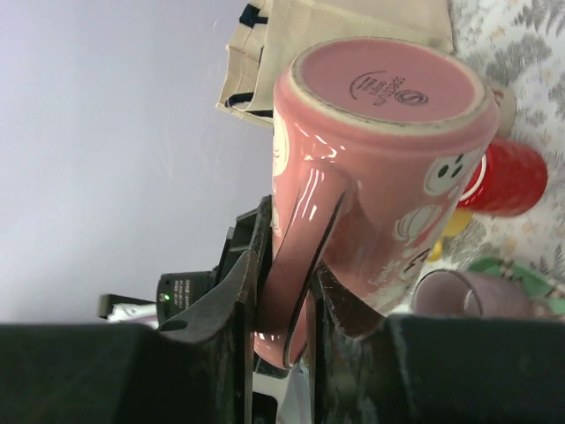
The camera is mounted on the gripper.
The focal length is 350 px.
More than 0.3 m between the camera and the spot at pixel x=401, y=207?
nope
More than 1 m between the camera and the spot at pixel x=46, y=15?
nope
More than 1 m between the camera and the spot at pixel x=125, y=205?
nope
